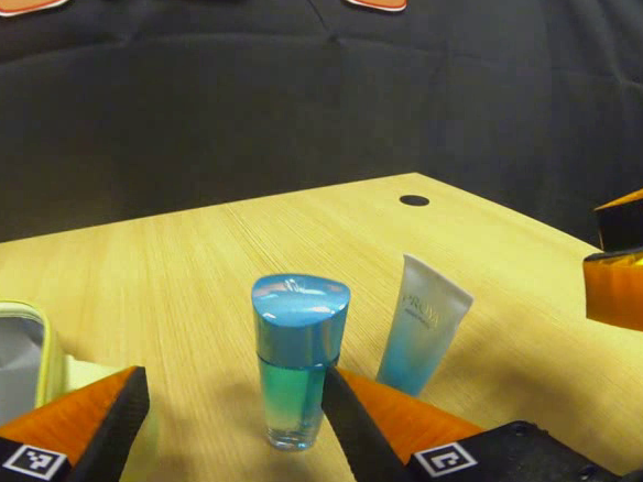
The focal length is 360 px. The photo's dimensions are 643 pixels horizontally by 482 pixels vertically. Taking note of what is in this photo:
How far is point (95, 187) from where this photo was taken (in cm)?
44.5

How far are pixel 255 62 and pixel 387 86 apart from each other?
263mm

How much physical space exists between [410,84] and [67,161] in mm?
633

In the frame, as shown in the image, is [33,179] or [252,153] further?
[252,153]

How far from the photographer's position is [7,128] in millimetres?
317

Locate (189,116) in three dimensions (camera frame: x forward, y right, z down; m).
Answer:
(0.457, -0.186, -0.210)

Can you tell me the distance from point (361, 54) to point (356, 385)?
58.6cm

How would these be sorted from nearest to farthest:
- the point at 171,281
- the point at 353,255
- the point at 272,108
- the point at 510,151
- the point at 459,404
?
the point at 459,404
the point at 171,281
the point at 353,255
the point at 272,108
the point at 510,151

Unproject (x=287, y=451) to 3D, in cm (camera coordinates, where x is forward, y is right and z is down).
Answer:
(19.1, -1.1, 15.6)

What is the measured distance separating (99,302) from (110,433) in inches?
11.34

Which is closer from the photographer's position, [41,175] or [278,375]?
[278,375]

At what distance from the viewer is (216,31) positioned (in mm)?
397

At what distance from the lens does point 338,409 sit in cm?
12.7

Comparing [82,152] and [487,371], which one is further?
[82,152]

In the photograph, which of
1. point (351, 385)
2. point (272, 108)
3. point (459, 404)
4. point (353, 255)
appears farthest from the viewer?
point (272, 108)

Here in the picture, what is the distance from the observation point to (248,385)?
241mm

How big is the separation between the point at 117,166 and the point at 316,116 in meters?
0.340

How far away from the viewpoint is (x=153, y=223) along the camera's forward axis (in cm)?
49.6

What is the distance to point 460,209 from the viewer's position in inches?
21.88

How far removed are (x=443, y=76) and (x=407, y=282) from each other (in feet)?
2.157

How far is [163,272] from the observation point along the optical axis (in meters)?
0.372

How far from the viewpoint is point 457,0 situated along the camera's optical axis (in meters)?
0.555

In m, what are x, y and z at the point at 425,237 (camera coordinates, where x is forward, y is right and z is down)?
(0.461, 0.142, -0.004)
